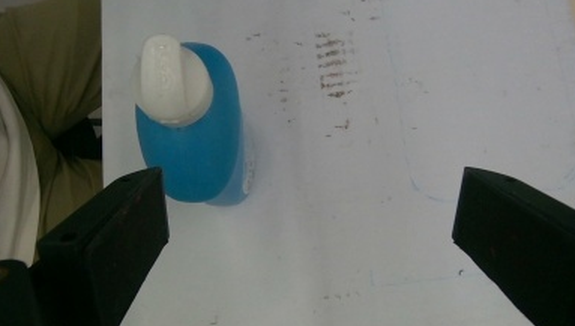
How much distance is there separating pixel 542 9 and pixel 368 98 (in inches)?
8.62

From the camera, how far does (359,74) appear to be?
33.8 cm

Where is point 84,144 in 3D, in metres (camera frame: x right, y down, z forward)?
(-0.347, -0.031, 0.547)

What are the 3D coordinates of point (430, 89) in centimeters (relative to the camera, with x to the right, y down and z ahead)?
(14.7, -7.6, 33.9)

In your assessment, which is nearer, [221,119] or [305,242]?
[221,119]

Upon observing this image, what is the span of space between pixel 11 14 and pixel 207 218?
1.314ft

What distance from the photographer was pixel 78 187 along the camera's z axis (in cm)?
43.0

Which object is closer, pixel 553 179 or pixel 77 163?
pixel 553 179

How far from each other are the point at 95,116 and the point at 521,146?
60.7cm

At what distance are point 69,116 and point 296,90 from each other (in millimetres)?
368

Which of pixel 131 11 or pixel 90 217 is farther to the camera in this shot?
pixel 131 11

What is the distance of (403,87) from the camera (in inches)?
13.31

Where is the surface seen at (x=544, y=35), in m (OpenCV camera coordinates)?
(0.274, -0.137, 0.353)

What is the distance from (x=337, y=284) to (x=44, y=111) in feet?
1.51

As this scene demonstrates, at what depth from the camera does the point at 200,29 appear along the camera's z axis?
0.34 m

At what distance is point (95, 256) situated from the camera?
2.37 inches

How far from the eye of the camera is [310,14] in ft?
1.14

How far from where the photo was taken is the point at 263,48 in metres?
0.34

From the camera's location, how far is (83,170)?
454 millimetres

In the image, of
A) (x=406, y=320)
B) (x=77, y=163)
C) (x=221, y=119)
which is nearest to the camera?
(x=221, y=119)

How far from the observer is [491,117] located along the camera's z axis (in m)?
0.34

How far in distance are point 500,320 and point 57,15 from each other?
0.62 meters

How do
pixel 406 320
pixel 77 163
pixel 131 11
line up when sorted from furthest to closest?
pixel 77 163
pixel 131 11
pixel 406 320
